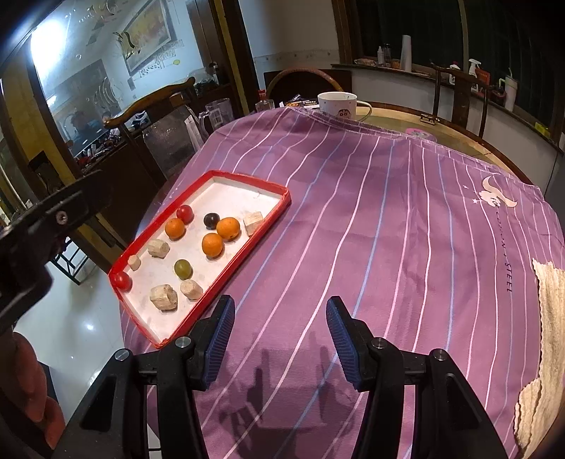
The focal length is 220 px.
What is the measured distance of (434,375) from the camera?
0.050 metres

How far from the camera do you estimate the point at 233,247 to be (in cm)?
31.5

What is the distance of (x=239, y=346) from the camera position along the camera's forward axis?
0.734ft

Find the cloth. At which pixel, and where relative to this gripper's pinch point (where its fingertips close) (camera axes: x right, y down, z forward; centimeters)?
[406, 229], offset (18.6, -5.7, 15.0)

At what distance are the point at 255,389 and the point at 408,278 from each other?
220 millimetres

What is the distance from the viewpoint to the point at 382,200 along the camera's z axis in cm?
32.1

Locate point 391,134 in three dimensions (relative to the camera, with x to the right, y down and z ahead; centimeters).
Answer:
(28.9, -27.8, 44.9)

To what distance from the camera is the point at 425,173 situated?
1.159ft

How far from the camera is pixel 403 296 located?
0.729 ft

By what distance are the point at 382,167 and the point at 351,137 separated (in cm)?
14.9

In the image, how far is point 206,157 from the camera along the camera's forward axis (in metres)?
0.465

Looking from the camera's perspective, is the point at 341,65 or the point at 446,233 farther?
the point at 341,65

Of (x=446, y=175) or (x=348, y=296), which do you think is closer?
(x=348, y=296)

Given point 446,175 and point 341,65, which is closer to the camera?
point 446,175

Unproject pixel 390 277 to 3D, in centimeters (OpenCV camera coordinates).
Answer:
(13.9, 4.2, 24.1)

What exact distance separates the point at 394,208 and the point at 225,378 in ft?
1.096

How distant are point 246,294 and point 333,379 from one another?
145 mm

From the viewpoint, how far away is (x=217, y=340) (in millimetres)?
82
